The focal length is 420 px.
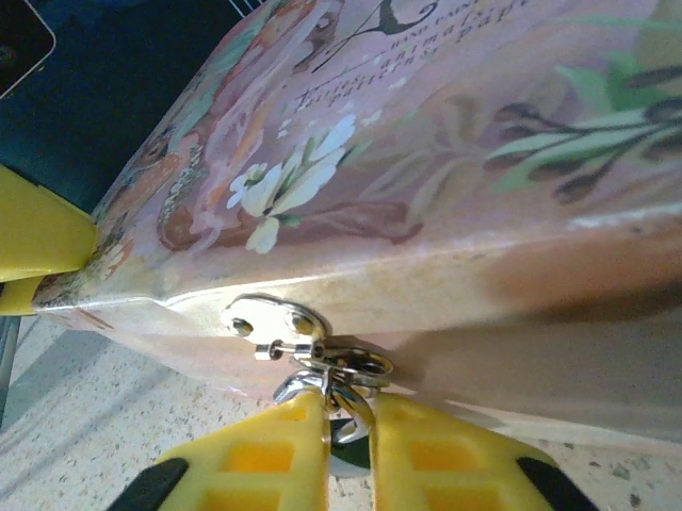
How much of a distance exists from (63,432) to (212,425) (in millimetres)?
148

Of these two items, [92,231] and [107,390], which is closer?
[92,231]

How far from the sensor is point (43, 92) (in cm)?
54.8

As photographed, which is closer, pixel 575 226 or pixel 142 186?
pixel 575 226

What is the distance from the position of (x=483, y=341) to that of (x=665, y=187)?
0.032 metres

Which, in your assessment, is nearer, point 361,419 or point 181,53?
point 361,419

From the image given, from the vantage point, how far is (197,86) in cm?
19.1

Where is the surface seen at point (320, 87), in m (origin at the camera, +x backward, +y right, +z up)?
(-0.096, -0.005, 0.040)

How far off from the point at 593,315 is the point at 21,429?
0.383m

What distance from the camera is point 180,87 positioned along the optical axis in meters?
0.635

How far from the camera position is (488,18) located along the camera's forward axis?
69 mm

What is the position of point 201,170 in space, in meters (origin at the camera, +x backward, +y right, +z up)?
(-0.113, -0.038, 0.024)

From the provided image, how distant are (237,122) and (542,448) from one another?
4.71 inches

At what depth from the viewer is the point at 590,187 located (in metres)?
0.039

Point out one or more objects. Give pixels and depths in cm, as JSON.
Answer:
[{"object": "padlock", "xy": [341, 372], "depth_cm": 8.2}, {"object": "small silvery hasp", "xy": [266, 317], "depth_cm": 7.1}]

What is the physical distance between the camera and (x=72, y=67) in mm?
557

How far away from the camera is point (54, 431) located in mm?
268

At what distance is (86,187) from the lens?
0.610m
